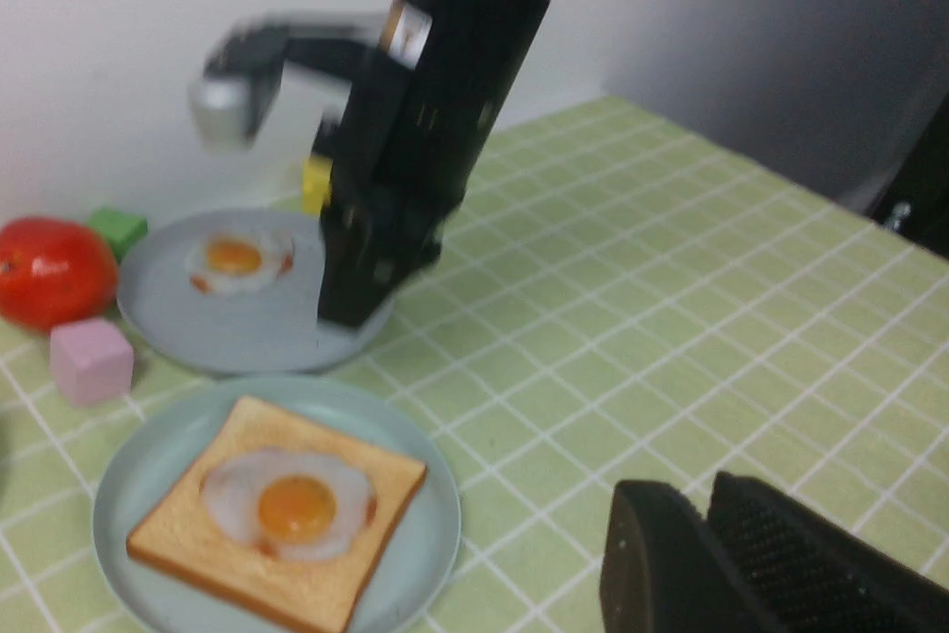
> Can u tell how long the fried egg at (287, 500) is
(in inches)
3.6 inches
